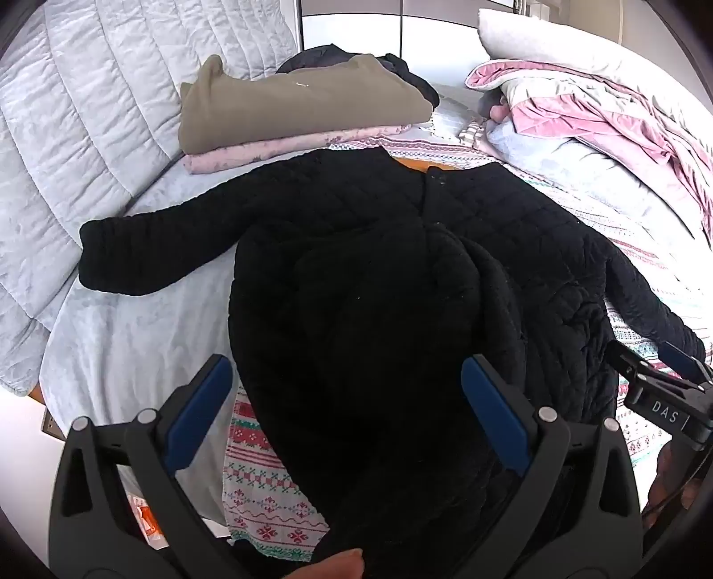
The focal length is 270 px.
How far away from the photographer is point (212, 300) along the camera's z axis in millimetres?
312

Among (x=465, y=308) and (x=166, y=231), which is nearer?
(x=465, y=308)

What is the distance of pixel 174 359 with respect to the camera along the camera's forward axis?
0.863 feet

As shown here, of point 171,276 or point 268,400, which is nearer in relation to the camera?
point 268,400

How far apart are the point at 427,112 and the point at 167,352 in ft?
2.251

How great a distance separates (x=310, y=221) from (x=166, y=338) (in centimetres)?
23.3

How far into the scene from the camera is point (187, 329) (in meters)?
0.286

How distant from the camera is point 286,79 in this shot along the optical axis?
0.439 meters

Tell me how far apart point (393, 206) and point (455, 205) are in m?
0.091

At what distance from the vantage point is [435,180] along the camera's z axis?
0.373 m

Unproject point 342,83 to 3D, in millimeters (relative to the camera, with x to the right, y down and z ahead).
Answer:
(-11, -442, 472)

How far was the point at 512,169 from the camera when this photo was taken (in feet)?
1.616

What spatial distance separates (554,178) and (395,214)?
44.7 centimetres

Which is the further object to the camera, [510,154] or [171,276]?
[510,154]

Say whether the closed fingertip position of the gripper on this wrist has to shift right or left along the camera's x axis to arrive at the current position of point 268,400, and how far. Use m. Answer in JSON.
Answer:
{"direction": "left", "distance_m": 0.057}

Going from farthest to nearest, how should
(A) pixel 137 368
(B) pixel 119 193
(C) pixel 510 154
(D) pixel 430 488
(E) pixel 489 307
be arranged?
1. (C) pixel 510 154
2. (B) pixel 119 193
3. (A) pixel 137 368
4. (E) pixel 489 307
5. (D) pixel 430 488

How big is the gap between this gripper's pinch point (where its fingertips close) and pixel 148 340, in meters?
0.285

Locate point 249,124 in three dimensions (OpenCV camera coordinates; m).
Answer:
(-0.177, -0.298, 0.408)

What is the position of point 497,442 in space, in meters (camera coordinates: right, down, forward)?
(0.051, 0.052, 0.074)

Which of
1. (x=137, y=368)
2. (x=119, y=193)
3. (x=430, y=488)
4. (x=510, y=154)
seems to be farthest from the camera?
(x=510, y=154)

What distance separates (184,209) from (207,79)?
0.973 feet

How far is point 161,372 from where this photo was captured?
252 millimetres

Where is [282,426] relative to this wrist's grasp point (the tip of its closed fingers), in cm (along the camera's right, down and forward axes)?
(-4.5, 6.0, 4.0)

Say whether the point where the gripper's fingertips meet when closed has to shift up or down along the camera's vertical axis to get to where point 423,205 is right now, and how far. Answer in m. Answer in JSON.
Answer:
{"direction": "up", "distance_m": 0.149}

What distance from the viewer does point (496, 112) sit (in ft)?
1.531

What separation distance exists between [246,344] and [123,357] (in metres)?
0.210

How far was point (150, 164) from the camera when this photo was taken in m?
0.402
